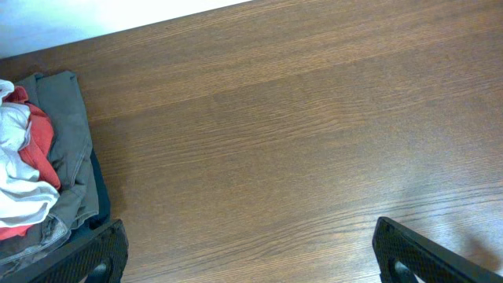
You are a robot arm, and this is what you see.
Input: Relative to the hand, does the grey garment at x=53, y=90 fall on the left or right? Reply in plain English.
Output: left
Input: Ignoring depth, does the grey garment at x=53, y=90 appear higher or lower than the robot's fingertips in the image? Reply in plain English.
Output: In the image, the grey garment at x=53, y=90 appears higher than the robot's fingertips.
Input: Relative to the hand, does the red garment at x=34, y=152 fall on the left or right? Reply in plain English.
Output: left
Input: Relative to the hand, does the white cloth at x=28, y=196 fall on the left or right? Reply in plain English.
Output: left
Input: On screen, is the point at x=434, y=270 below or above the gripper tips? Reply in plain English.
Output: In the 2D image, the point at x=434, y=270 is below the gripper tips.
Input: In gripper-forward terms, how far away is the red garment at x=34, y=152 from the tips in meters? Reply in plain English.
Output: Still 0.216 metres.
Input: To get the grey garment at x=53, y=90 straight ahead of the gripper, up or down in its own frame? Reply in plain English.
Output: Move the gripper down.
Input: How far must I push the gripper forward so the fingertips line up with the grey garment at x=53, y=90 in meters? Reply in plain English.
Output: 0.313 metres forward.
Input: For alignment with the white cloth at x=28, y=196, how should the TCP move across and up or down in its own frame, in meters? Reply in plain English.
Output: You'd move 0.272 metres left and 0.123 metres down.
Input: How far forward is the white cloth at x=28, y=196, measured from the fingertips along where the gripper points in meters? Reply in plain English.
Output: Close to 0.176 metres.
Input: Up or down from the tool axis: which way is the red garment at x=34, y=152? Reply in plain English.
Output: You'd move down.
